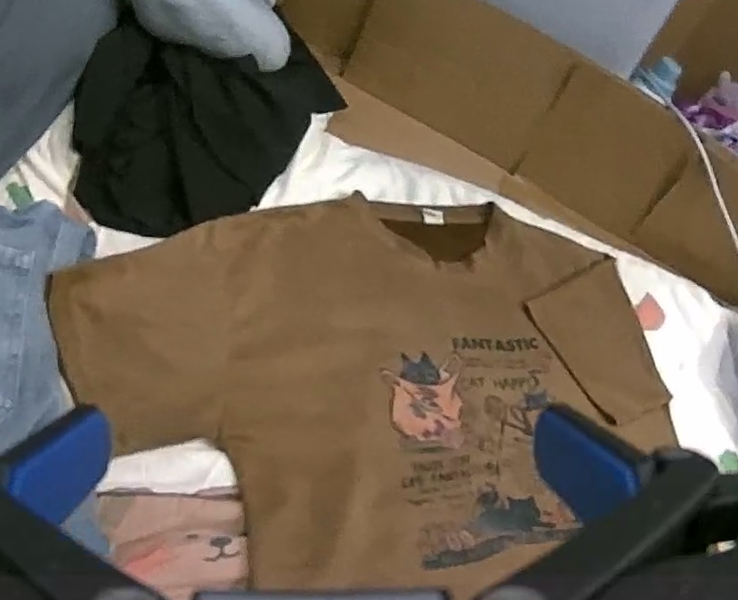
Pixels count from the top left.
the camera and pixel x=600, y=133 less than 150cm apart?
Yes
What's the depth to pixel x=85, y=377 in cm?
55
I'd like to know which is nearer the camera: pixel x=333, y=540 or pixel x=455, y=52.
pixel x=333, y=540
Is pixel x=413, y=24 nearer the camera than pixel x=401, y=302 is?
No
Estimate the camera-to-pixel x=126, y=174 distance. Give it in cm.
65
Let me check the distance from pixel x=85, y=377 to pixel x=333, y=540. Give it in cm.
27
